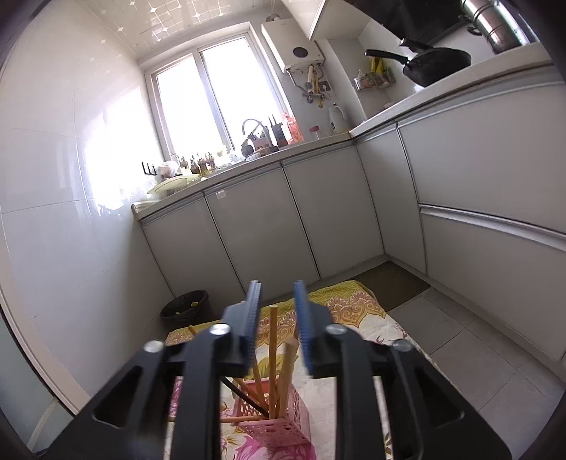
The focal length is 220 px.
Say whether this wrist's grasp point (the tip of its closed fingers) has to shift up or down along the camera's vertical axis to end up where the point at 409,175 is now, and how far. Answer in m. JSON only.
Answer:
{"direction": "up", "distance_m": 0.258}

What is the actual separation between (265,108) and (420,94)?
138.6cm

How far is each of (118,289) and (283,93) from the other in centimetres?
165.5

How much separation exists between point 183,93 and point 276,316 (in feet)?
6.642

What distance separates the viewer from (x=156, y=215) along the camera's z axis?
3.287ft

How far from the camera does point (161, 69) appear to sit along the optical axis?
1.393 metres

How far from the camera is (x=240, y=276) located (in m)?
1.098

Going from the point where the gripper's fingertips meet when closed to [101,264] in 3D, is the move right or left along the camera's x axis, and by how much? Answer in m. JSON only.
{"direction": "left", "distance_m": 0.684}

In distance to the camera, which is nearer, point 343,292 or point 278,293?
point 343,292

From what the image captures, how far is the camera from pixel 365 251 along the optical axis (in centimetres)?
114.4

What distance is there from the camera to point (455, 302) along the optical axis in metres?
0.642

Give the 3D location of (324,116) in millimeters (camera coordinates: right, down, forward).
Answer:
(347, -887, 1459)

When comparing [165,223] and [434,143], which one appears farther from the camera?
[165,223]

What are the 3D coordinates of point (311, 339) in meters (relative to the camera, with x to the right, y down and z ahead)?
(0.012, 0.039, 0.073)

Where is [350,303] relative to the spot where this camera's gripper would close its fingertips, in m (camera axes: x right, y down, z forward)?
(0.172, 0.131, 0.359)

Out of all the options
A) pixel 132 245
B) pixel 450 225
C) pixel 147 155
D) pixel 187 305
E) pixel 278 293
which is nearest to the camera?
pixel 450 225

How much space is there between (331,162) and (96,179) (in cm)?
113.1

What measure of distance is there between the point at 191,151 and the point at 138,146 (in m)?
0.470

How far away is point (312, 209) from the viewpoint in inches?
41.95

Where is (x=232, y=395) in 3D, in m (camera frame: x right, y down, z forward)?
(-0.090, 0.309, 0.329)

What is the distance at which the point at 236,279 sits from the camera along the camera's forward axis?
3.609ft

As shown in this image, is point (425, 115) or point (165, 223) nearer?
point (425, 115)

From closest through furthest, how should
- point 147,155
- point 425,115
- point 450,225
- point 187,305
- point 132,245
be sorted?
point 425,115 < point 450,225 < point 132,245 < point 187,305 < point 147,155

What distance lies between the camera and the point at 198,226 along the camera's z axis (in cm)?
103.2

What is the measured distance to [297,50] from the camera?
1.210 metres

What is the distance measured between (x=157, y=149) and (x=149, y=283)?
1.148 meters

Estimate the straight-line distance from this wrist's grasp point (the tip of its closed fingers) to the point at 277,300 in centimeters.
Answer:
106.6
